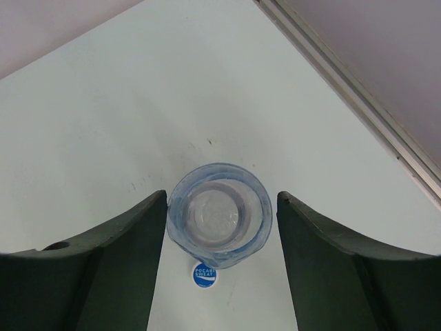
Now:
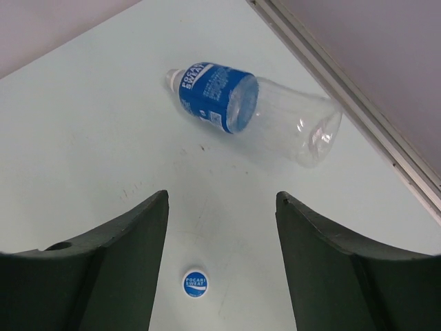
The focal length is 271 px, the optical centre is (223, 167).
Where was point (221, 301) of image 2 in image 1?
[230, 292]
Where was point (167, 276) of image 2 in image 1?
[176, 268]
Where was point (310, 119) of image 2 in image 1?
[315, 113]
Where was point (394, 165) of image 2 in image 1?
[398, 158]
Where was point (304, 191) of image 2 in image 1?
[310, 183]
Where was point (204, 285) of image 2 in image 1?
[214, 275]
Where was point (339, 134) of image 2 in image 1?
[344, 128]
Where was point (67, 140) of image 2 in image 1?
[75, 134]
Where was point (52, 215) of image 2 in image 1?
[60, 208]
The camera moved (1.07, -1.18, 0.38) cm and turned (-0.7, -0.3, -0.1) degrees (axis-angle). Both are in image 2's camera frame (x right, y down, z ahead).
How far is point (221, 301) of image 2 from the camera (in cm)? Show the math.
In image 1: (230, 292)
Lens distortion: small
Without the rotation = (230, 292) rotated by (0.7, 0.3, 0.1) degrees = (231, 288)
Disparity in y = 288 - 301 = -13 px
Pixels from centre = 288 - 167 = 121 px
Depth = (focal length × move down - pixels from centre × move ahead) / disparity = (271 × (-1.18) - 121 × 0.38) / (-13) = (-319.78 - 45.98) / (-13) = -365.76 / (-13) = 28.1 cm
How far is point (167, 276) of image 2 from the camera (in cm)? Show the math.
In image 1: (176, 268)
Lens distortion: small
Without the rotation = (176, 268) rotated by (0.7, 0.3, 0.1) degrees = (177, 264)
Disparity in y = 264 - 276 = -12 px
Pixels from centre = 264 - 167 = 97 px
Depth = (focal length × move down - pixels from centre × move ahead) / disparity = (271 × (-1.18) - 97 × 0.38) / (-12) = (-319.78 - 36.86) / (-12) = -356.64 / (-12) = 29.7 cm
